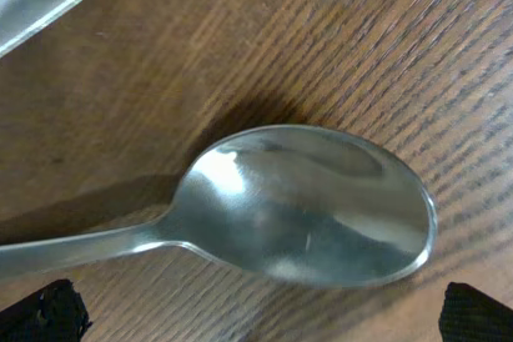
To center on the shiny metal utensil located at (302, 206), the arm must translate right.
